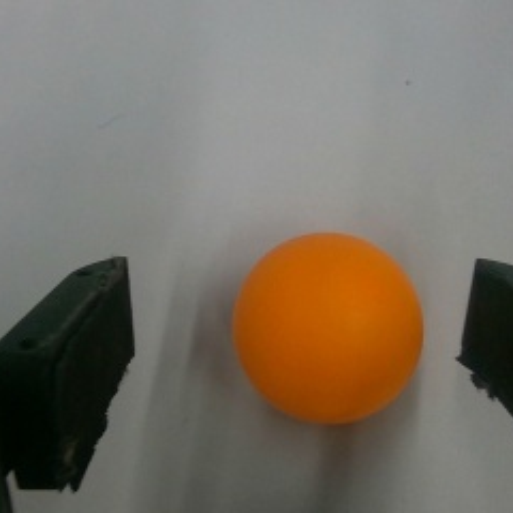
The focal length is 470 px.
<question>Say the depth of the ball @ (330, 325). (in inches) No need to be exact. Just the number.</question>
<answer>3</answer>
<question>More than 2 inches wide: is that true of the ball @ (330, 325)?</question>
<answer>Nope.</answer>
